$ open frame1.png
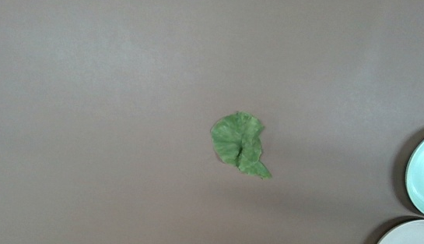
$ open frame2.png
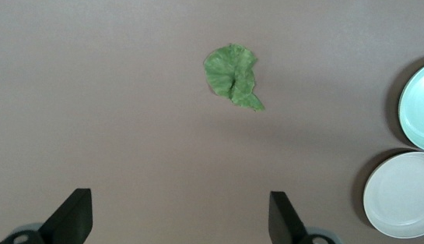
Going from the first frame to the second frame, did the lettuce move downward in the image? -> no
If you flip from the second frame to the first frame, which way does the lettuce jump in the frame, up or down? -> down
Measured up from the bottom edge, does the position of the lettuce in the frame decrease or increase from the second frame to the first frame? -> decrease
